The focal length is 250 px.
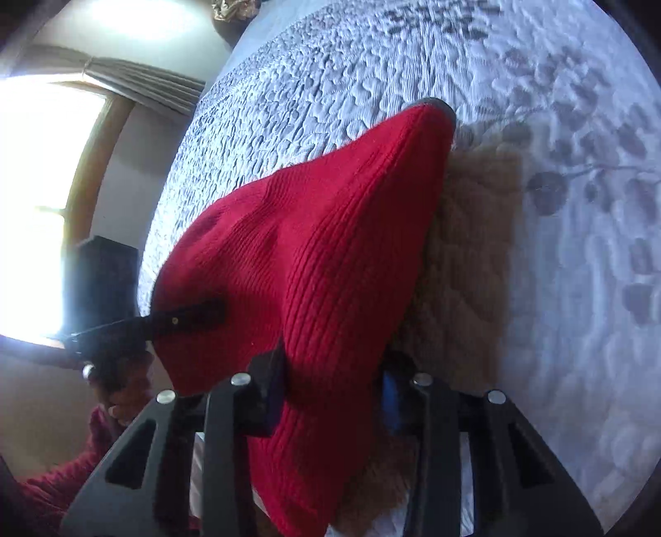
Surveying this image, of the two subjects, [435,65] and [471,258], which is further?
[435,65]

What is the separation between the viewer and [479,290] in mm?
113

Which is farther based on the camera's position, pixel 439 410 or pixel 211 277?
pixel 211 277

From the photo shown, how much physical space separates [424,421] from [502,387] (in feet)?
0.22

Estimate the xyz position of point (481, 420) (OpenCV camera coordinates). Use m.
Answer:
(0.049, 0.049, 0.062)

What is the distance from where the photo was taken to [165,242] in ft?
1.63

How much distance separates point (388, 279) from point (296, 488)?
11.3 centimetres

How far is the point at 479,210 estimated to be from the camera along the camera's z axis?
0.12m

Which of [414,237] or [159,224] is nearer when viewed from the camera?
[414,237]

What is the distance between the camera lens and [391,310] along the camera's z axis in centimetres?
10.2

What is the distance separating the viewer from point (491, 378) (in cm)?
9.8

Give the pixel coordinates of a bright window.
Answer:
[32,186]

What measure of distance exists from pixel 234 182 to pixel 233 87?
14.77 inches

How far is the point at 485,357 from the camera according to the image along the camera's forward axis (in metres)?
0.10

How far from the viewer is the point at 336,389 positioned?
9.3 cm

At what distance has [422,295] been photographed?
5.23 inches

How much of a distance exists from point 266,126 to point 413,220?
30.8 cm

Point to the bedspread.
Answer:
(557,289)

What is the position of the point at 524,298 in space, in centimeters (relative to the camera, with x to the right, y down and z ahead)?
(9.0, 1.2, 9.5)
